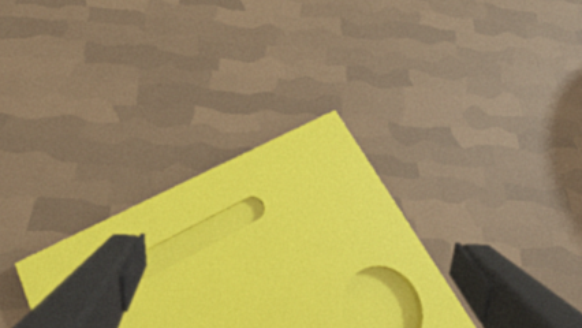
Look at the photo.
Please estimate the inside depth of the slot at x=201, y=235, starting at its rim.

0.4 centimeters

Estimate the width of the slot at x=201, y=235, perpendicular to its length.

1.2 centimeters

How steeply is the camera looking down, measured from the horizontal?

69 degrees

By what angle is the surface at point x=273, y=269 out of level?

0 degrees

